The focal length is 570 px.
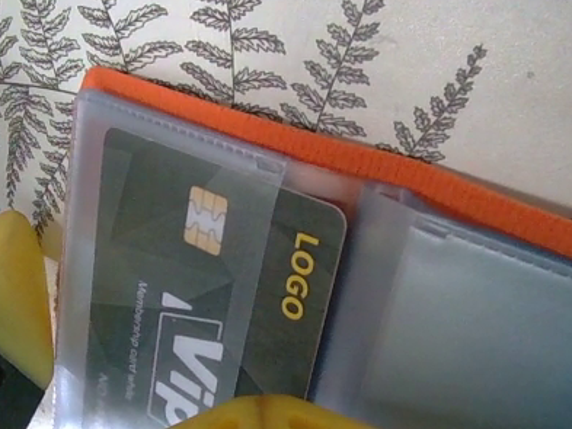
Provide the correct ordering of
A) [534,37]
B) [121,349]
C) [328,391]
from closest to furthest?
[534,37] → [328,391] → [121,349]

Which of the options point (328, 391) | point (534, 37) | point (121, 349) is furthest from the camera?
point (121, 349)

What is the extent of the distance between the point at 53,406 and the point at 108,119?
91 millimetres

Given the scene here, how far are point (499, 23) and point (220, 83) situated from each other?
0.050 meters

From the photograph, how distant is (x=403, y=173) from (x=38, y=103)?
0.307ft

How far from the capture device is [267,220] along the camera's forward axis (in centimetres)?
10.0

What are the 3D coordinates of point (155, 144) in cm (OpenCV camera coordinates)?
(-2.6, -1.4, 11.0)

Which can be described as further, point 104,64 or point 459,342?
point 104,64

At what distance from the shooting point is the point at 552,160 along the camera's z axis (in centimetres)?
8.0

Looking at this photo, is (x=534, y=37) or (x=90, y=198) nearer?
(x=534, y=37)

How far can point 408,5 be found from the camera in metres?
0.086

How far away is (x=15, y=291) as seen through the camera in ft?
0.404

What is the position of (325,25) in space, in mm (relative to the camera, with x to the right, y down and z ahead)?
(6, -31, 93)

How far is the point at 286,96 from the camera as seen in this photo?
100 millimetres

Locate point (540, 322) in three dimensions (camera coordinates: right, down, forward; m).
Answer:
(0.036, 0.015, 0.081)

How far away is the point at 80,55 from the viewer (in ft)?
0.408

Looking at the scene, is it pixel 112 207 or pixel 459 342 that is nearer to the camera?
pixel 459 342

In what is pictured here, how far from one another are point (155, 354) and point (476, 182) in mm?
77

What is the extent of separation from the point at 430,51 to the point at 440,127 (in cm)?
1.1

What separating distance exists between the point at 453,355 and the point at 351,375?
19 mm

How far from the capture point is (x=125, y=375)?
131mm

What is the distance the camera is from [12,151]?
145 mm

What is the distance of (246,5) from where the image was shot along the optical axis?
100 mm
